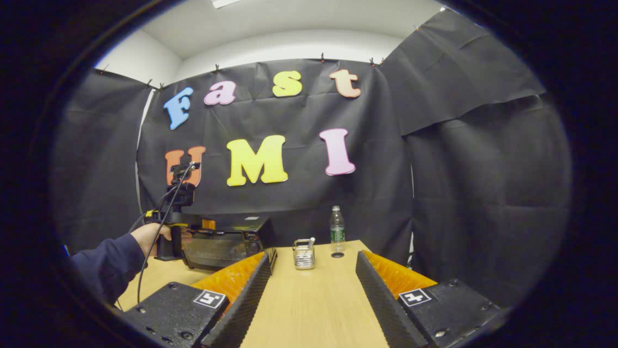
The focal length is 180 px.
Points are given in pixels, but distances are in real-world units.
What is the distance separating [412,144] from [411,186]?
0.950ft

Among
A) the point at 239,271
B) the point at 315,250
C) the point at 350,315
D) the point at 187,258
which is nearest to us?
the point at 239,271

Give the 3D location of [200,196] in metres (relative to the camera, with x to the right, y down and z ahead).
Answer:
(-0.651, 0.138, 0.900)

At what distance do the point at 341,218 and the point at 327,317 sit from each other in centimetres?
49.3

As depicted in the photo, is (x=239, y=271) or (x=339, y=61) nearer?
(x=239, y=271)

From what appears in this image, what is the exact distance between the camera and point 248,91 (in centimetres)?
103.2

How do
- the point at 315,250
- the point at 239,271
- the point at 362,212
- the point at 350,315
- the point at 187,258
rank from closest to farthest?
the point at 239,271 → the point at 350,315 → the point at 187,258 → the point at 315,250 → the point at 362,212

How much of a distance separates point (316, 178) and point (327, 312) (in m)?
0.752

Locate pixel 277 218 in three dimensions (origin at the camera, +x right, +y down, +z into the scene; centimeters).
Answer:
(-17.2, 27.2, 92.2)

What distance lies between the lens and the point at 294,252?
0.591m

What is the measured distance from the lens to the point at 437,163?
2.335ft

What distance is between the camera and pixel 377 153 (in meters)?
0.967

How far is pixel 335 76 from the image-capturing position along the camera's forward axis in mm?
1070

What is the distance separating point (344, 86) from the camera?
41.58 inches

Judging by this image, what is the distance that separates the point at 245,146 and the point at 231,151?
3.54 inches

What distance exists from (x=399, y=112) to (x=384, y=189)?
22.90 inches

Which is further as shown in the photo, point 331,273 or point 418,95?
point 418,95

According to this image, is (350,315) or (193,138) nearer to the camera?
(350,315)

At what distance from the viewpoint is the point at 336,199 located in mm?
942

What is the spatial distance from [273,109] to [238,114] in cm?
23.1

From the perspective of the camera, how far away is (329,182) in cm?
95.2

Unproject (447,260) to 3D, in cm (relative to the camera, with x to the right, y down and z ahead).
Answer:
(70.1, 47.4, 56.3)

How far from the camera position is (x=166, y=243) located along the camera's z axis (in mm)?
300
